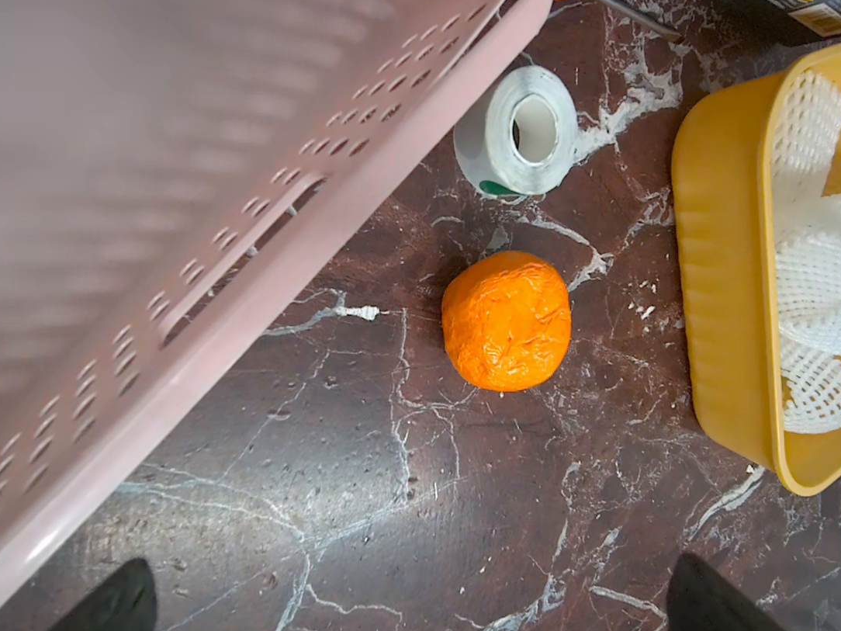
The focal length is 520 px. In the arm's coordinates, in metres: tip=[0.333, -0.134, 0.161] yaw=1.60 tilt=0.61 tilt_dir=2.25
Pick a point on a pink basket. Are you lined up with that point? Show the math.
Pink basket: pixel (36, 59)
Going straight down, the gripper lands at: (244, 376)
Error right in the image ≈ -0.064 m
Error up in the image ≈ 0.111 m
Image right, in the arm's axes = (cos(yaw), sin(yaw)) = (cos(1.60), sin(1.60)) = (-0.029, 1.000)
Image up, in the arm's axes = (-sin(yaw), cos(yaw)) = (-1.000, -0.029)
Move = error right · image right + error up · image up = -0.064 · (-0.029, 1.000) + 0.111 · (-1.000, -0.029) = (-0.109, -0.067) m
Target = tip + move = (0.333, -0.134) + (-0.109, -0.067) = (0.224, -0.201) m
Length of the move = √((-0.109)² + (-0.067)²) = 0.128 m
Lined up (within 0.02 m)? 0.128 ≥ 0.02, so no
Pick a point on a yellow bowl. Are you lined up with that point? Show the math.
Yellow bowl: pixel (725, 143)
Going straight down, the gripper lands at: (244, 376)
Error right in the image ≈ 0.245 m
Error up in the image ≈ 0.099 m
Image right, in the arm's axes = (cos(yaw), sin(yaw)) = (cos(1.60), sin(1.60)) = (-0.029, 1.000)
Image up, in the arm's axes = (-sin(yaw), cos(yaw)) = (-1.000, -0.029)
Move = error right · image right + error up · image up = 0.245 · (-0.029, 1.000) + 0.099 · (-1.000, -0.029) = (-0.106, 0.242) m
Target = tip + move = (0.333, -0.134) + (-0.106, 0.242) = (0.227, 0.108) m
Length of the move = √((-0.106)² + 0.242²) = 0.264 m
Lined up (within 0.02 m)? 0.264 ≥ 0.02, so no
